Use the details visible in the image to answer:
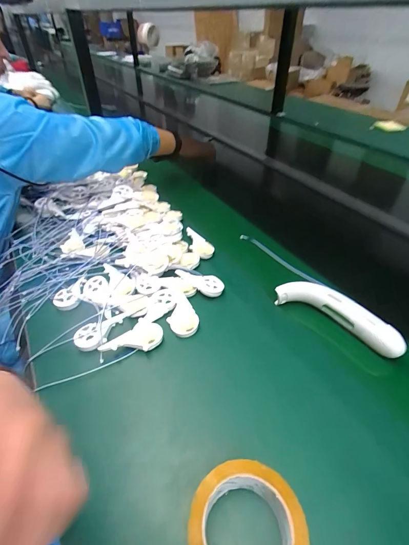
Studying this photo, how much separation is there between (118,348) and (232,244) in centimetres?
36.9

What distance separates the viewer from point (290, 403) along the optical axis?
0.399m

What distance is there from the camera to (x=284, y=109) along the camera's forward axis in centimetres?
142.6

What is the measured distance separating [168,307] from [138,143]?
18.89 inches

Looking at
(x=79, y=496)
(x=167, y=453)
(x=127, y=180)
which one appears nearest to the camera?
(x=79, y=496)

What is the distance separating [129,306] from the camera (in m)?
0.502

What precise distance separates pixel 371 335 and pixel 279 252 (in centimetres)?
26.7

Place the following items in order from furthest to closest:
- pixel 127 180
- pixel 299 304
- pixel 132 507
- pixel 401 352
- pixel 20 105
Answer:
pixel 127 180, pixel 20 105, pixel 299 304, pixel 401 352, pixel 132 507

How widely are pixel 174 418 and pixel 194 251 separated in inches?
12.92

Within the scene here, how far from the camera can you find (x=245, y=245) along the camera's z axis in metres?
0.683

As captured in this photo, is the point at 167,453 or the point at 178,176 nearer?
the point at 167,453

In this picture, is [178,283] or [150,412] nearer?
[150,412]

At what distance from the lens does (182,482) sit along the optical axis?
324mm

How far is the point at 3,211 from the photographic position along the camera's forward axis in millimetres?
651

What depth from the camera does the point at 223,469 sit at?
0.959 feet

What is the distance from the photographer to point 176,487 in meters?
0.321

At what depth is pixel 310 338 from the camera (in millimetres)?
470

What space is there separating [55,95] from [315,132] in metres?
1.635

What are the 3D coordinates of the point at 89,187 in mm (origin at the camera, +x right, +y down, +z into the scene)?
(-321, -237, 817)

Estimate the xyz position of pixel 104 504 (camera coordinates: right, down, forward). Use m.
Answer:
(-0.107, 0.248, 0.312)

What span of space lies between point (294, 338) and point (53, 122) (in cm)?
65.7

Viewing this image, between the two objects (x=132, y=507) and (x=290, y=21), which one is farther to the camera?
(x=290, y=21)

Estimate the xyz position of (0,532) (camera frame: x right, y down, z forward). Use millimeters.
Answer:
(-89, 114, 128)
